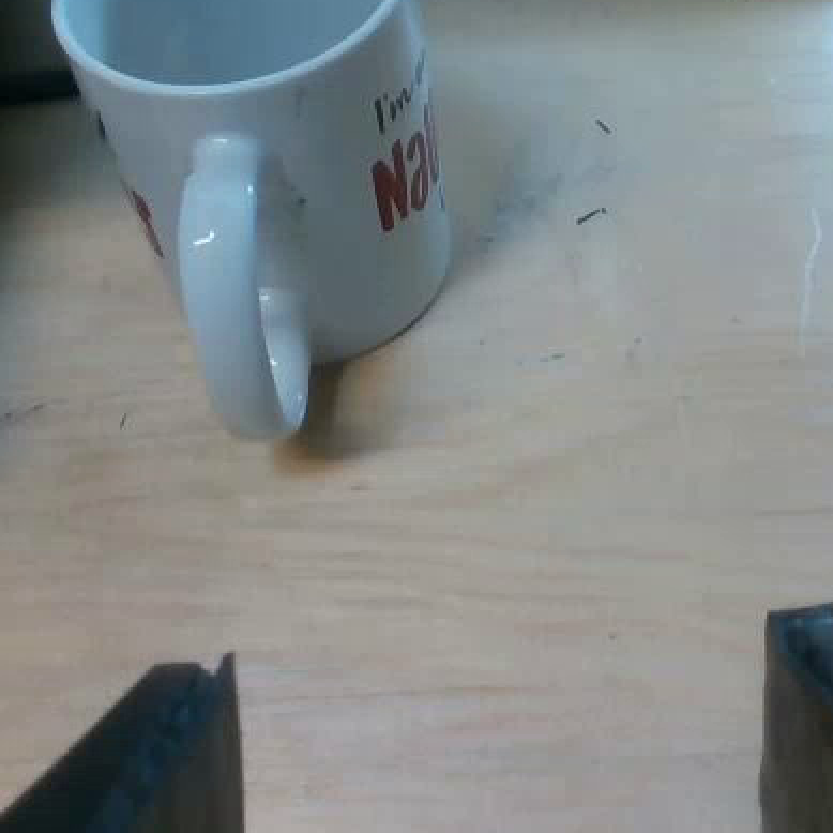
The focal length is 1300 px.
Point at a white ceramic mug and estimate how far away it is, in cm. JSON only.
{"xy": [275, 93], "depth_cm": 27.2}
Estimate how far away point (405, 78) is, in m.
0.295
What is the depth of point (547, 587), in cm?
30.3
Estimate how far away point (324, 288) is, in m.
0.319
